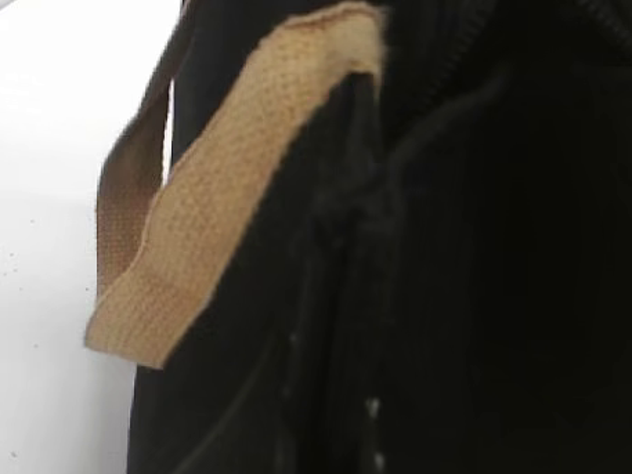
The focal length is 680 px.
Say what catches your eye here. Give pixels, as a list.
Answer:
- tan handle [224,176]

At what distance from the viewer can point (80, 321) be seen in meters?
0.32

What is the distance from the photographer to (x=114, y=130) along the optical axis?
0.45 metres

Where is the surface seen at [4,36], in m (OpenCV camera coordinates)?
(-0.265, -0.171, 0.573)

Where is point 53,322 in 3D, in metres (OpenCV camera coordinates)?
(-0.121, 0.039, 0.316)

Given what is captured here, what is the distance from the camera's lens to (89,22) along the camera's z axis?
0.60m

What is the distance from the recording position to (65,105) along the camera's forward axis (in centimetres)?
48.0

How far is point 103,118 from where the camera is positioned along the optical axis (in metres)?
0.47

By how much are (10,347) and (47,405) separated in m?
0.04

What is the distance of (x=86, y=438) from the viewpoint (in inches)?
10.52

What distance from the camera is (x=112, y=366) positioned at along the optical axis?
0.969 ft

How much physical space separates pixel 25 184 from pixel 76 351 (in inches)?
5.79

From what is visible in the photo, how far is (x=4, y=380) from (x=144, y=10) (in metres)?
0.43

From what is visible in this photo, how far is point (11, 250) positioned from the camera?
35.6 centimetres
